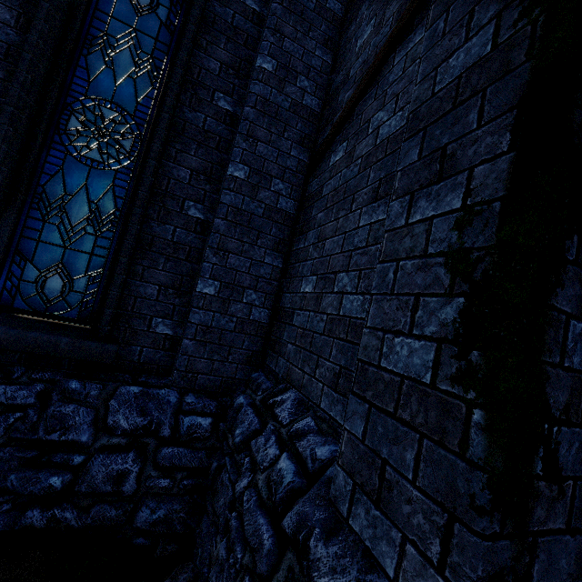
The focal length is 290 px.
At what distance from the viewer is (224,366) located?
3545mm

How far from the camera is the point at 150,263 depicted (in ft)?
11.5

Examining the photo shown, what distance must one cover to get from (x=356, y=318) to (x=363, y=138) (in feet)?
6.04

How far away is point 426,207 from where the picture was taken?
1424mm

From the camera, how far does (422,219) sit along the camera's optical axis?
1.43m

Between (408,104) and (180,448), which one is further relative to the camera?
(180,448)

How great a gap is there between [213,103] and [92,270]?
8.58ft

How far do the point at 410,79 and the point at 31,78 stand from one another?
381 centimetres

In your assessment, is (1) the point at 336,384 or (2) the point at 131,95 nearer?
(1) the point at 336,384

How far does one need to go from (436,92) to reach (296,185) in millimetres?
2458

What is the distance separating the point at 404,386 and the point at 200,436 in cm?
252

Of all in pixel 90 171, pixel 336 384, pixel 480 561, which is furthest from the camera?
pixel 90 171

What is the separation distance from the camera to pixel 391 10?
3.00 metres

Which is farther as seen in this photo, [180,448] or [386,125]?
[180,448]

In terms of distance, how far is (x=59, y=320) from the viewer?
3.42 meters

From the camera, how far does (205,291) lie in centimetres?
346

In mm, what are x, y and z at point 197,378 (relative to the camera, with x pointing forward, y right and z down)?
(3434, -1100, 1035)

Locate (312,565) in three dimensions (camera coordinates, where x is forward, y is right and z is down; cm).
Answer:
(134, 10, 126)

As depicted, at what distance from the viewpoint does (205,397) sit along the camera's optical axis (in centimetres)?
339

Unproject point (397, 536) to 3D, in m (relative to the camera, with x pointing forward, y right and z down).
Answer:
(1.12, 0.41, 0.95)

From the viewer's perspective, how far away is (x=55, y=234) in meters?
3.41

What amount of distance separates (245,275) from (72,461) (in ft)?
8.07

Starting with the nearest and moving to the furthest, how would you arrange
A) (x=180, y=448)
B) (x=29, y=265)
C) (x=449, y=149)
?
1. (x=449, y=149)
2. (x=180, y=448)
3. (x=29, y=265)
